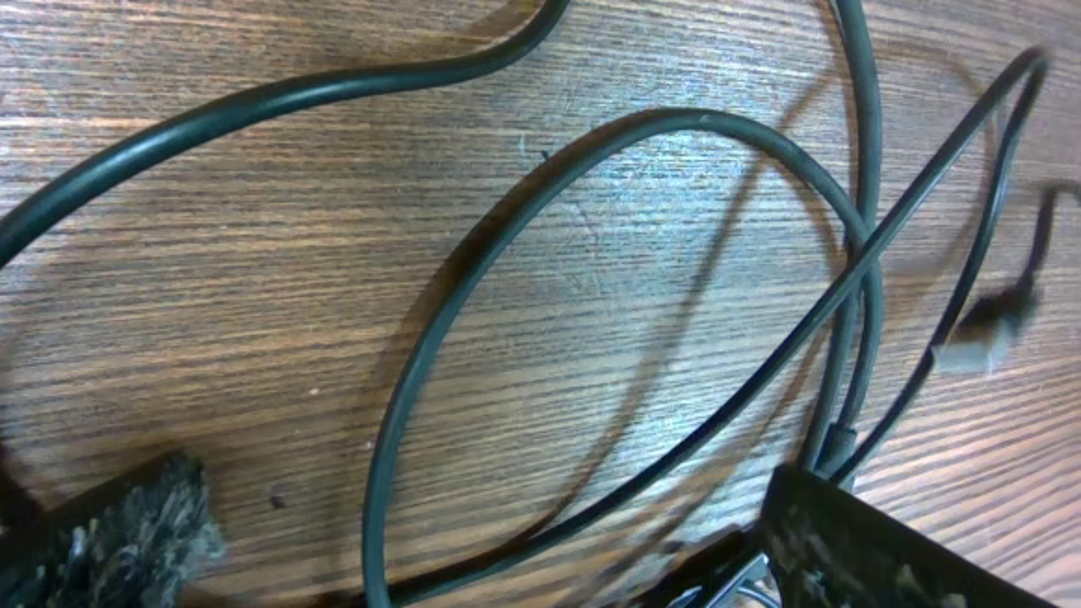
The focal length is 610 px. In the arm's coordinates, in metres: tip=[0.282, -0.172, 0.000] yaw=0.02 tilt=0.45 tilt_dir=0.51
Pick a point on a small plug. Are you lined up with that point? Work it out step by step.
Small plug: at (983, 337)
Spot straight below the gripper: (440, 428)
Offset right in the image: about 0.181 m
Offset up in the image: about -0.007 m, after correcting for the viewing angle (in raw pixels, the point is above the landing spot)
Image right, in the arm's axes = (cos(yaw), sin(yaw)) = (cos(0.02), sin(0.02)) = (1.000, 0.020)
Image up, in the arm's axes = (-sin(yaw), cos(yaw)) = (-0.020, 1.000)
Move = offset right * image right + offset up * image up = 0.181 * (1.000, 0.020) + (-0.007) * (-0.020, 1.000) = (0.181, -0.003) m
Target = tip + move = (0.282, -0.172) + (0.181, -0.003) = (0.463, -0.175) m
Length of the move = sqrt(0.181^2 + (-0.003)^2) = 0.181 m
Lined up (within 0.02 m)? 0.181 >= 0.02, so no
